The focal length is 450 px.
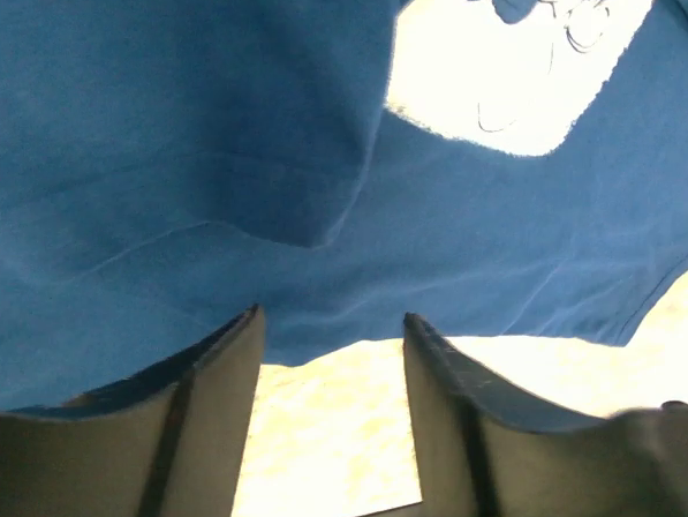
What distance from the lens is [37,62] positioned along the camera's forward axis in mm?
116

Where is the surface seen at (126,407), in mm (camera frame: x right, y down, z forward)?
(-34, 23, 70)

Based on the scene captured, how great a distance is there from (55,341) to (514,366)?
319 millimetres

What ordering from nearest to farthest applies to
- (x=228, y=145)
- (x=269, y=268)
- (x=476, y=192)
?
1. (x=228, y=145)
2. (x=269, y=268)
3. (x=476, y=192)

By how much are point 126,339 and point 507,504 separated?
0.156 meters

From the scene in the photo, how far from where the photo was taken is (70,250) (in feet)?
0.477

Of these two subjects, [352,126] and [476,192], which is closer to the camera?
[352,126]

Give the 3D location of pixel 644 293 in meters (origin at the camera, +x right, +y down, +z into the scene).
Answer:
(0.263, 0.031, 0.387)

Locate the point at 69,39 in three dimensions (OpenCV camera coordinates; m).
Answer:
(-0.070, -0.056, 0.117)

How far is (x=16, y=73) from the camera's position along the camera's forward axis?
0.378 feet

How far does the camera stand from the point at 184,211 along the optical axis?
6.13 inches

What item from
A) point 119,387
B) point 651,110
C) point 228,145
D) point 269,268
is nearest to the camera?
point 119,387

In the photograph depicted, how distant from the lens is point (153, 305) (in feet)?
0.557

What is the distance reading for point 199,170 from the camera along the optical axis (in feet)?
0.490

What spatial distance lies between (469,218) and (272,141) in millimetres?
116

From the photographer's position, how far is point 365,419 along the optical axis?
30.5 cm

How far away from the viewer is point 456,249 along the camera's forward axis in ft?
0.771

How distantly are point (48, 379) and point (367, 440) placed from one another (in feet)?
0.718

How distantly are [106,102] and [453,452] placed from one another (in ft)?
0.418

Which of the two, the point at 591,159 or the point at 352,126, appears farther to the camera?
the point at 591,159

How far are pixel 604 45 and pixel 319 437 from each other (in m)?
0.267

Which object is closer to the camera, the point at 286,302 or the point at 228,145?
the point at 228,145

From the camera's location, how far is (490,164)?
8.28 inches
